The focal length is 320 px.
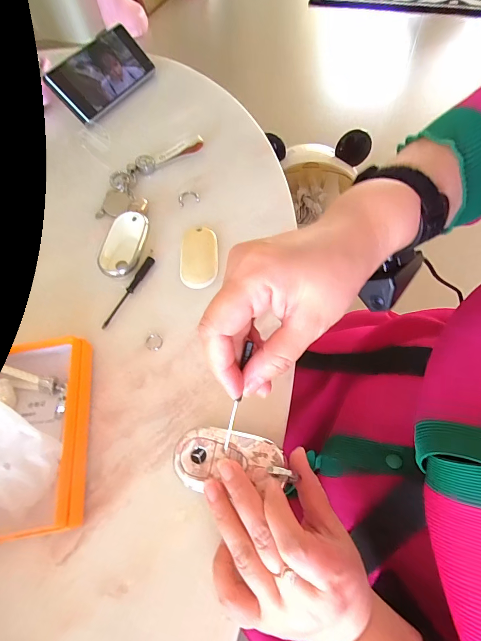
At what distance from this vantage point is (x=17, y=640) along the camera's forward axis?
20.5cm

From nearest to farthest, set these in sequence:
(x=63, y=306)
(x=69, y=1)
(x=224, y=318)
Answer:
(x=224, y=318) < (x=63, y=306) < (x=69, y=1)

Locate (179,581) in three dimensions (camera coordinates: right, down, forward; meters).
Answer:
(-0.041, 0.178, 0.217)

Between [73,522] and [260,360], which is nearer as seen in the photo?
[260,360]

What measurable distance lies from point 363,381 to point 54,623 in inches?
13.05

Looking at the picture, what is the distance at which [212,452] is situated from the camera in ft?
0.770

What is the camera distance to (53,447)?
0.242m

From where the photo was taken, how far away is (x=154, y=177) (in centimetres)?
40.6

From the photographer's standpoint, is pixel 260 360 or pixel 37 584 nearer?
pixel 260 360

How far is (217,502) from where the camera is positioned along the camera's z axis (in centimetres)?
21.3

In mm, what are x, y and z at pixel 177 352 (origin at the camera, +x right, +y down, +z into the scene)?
(-58, 29, 296)

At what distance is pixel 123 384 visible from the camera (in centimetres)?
28.1

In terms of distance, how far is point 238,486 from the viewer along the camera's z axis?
0.690 feet

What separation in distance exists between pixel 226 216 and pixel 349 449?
0.284m

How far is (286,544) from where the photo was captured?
7.09 inches

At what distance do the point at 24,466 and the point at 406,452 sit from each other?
31.3cm

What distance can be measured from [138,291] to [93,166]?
216 mm

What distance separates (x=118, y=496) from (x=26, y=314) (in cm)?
20.6

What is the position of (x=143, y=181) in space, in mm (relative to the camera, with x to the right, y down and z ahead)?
(-122, -176, 402)

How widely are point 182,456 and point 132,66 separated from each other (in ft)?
1.859

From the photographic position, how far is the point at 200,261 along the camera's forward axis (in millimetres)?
336

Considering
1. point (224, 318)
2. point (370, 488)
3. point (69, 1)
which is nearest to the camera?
point (224, 318)

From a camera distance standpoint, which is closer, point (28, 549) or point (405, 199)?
point (405, 199)
